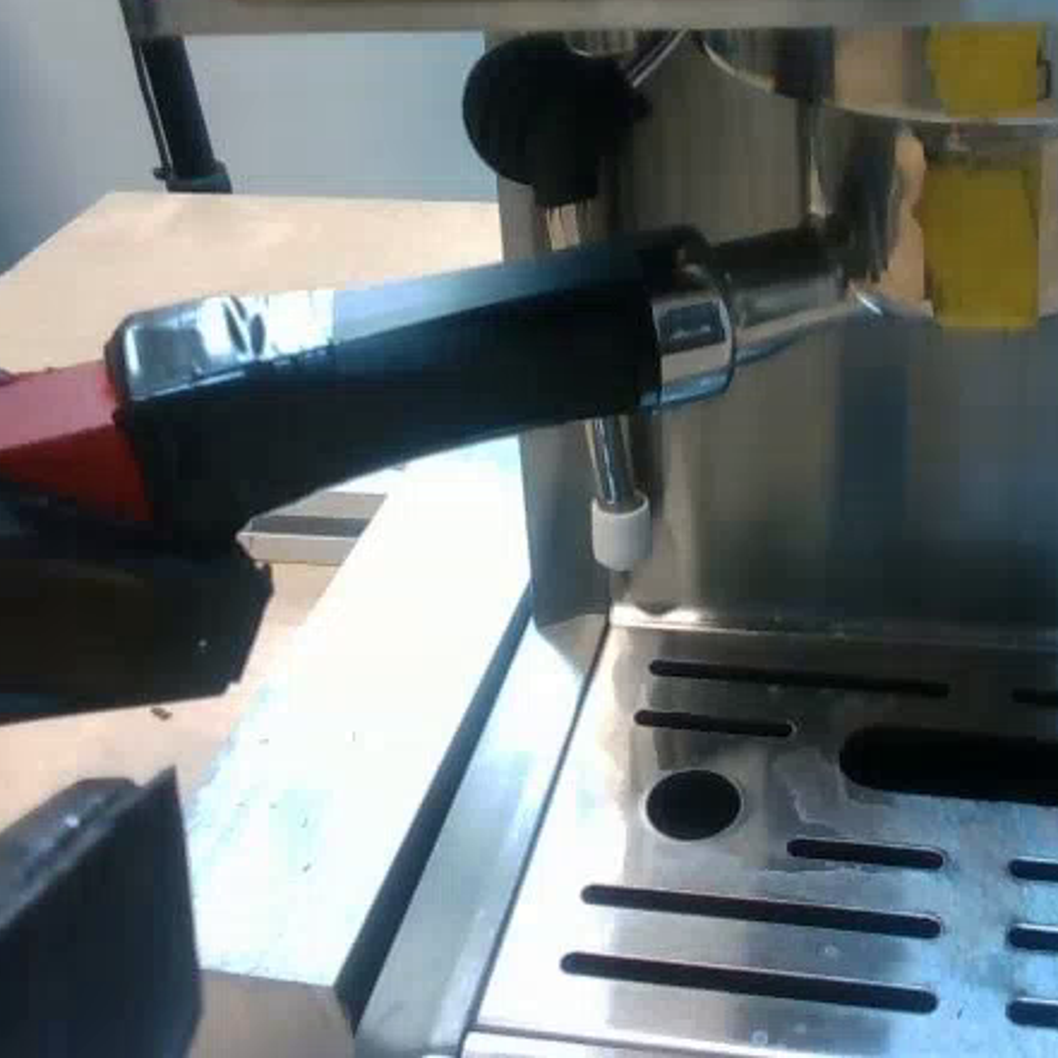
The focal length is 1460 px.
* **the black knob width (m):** 0.030
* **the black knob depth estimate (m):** 0.264
